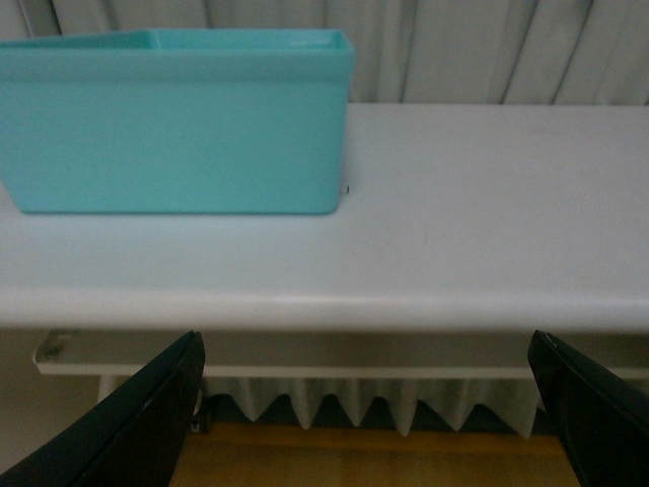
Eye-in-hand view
- Tell me whether pixel (x=242, y=469) is closer to the camera than pixel (x=271, y=279).
A: No
B: Yes
- A
- what is distance of the wooden floor located at (x=365, y=458) to the camera
A: 1277 mm
B: 1874 mm
C: 594 mm
D: 871 mm
- D
- What's the depth to pixel (x=423, y=21)?
A: 545 mm
B: 57 mm
C: 257 mm
D: 121 mm
- A
- Range to pixel (x=559, y=214)?
A: 338 mm
B: 160 mm
C: 714 mm
- A
- What depth would a depth sensor at the camera report for pixel (x=223, y=220)?
A: 306 mm
B: 493 mm
C: 190 mm
D: 118 mm
- A
- Where along the depth axis is pixel (x=96, y=208), counting from the camera?
A: 306 mm
B: 496 mm
- A
